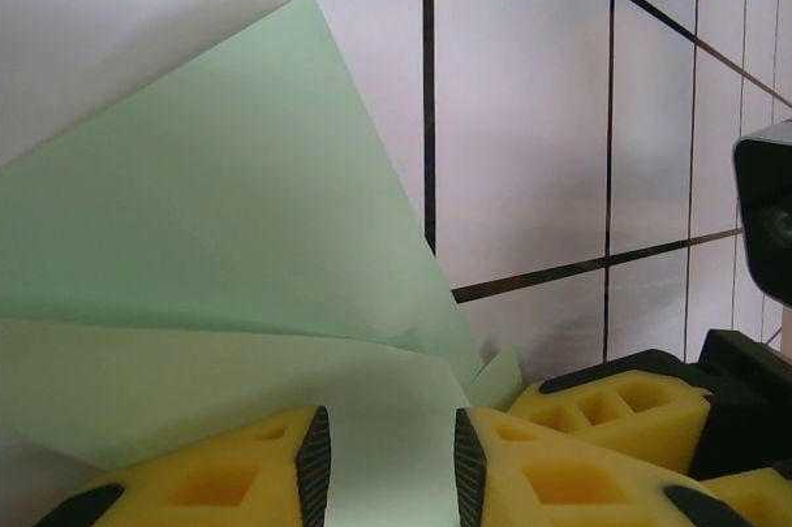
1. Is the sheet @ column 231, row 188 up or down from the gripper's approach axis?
Up
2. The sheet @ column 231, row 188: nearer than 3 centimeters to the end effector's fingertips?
No
